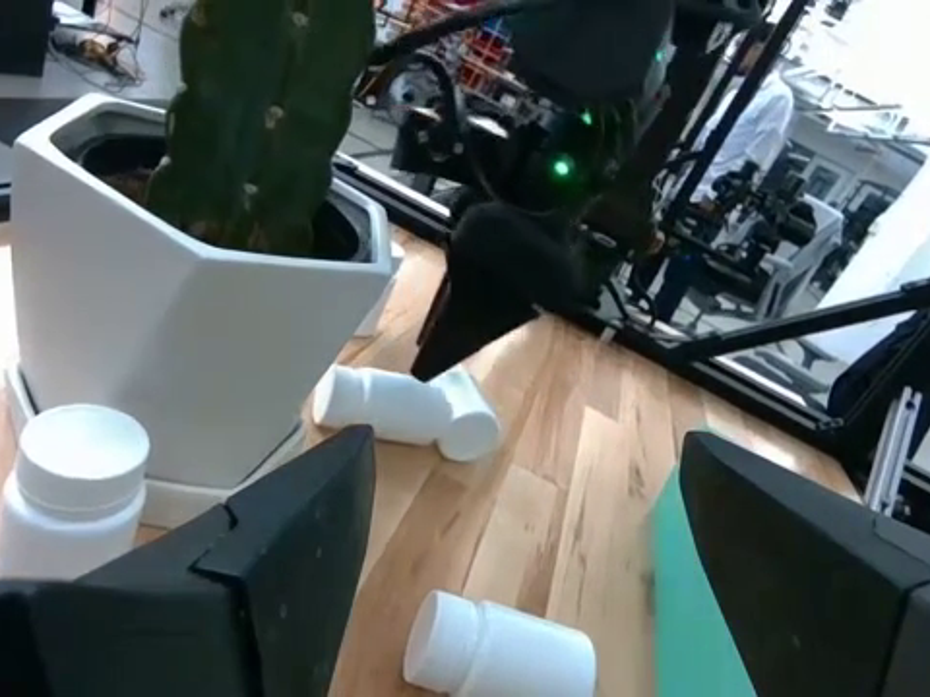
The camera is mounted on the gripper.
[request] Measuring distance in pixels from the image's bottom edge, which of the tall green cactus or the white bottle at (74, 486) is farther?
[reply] The tall green cactus
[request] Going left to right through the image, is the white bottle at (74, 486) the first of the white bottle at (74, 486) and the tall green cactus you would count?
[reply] Yes
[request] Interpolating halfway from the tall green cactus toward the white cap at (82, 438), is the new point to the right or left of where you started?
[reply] Left
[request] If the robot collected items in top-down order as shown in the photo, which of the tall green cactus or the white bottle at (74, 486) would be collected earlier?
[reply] The tall green cactus
